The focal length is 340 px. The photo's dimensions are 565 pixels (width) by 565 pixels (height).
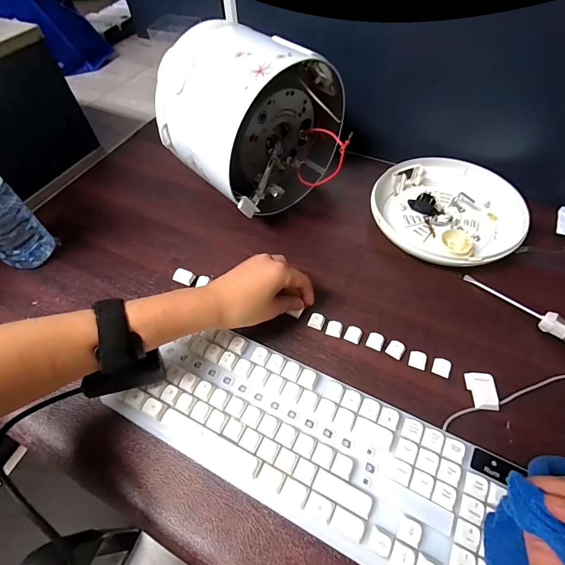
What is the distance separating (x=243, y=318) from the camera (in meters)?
0.332

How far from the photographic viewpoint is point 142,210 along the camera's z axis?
0.554 meters

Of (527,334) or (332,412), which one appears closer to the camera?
(332,412)

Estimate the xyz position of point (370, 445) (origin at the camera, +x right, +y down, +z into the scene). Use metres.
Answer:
(0.082, 0.152, 0.316)

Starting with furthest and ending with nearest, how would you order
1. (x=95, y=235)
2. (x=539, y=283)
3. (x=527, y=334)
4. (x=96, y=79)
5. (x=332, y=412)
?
(x=96, y=79) > (x=95, y=235) > (x=539, y=283) > (x=527, y=334) > (x=332, y=412)

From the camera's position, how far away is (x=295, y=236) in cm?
49.5

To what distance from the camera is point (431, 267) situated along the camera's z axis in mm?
457

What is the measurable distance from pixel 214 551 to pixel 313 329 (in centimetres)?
23.0

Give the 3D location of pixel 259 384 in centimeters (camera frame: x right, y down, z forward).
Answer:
(-2.4, 10.6, 35.1)

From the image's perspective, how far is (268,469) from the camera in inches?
12.04

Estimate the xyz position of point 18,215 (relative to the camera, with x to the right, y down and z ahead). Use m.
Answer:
(-0.355, -0.091, 0.455)

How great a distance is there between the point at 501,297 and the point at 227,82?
41.6 cm

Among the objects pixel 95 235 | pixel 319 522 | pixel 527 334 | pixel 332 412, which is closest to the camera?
pixel 319 522

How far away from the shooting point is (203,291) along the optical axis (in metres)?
0.322

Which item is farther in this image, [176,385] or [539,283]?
[539,283]

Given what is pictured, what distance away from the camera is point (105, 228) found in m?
0.526

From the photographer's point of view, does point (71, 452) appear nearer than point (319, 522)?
No

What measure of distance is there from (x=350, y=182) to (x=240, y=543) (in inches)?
19.77

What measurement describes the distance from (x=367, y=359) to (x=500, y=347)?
0.488 ft

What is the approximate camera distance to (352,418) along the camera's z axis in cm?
32.7

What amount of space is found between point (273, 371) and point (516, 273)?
0.349 metres

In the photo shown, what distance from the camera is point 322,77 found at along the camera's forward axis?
458 mm

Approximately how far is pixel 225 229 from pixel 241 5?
14.13 inches
